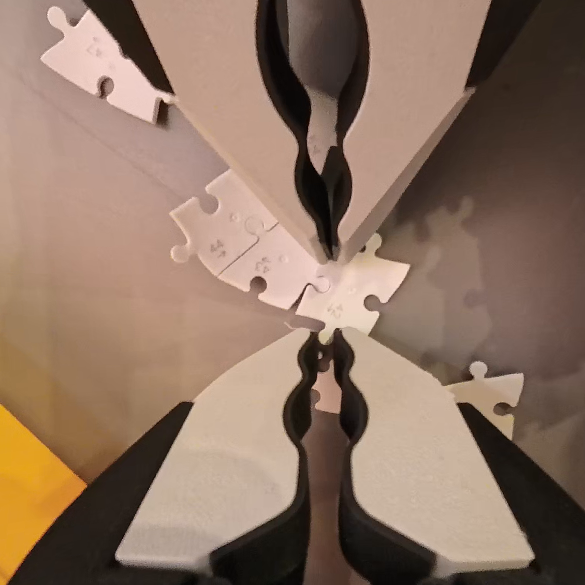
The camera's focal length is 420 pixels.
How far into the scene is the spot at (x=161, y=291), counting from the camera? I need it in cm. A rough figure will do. Close to 16 cm.
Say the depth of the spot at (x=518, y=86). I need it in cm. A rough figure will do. Close to 13 cm.
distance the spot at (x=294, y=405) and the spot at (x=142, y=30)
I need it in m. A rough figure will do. 0.07 m or so.
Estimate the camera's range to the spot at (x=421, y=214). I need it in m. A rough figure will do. It's about 0.14 m away.
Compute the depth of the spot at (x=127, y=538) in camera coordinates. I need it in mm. The camera is 62 mm from the spot at (x=127, y=538).
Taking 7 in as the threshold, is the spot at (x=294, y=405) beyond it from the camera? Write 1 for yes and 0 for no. 0
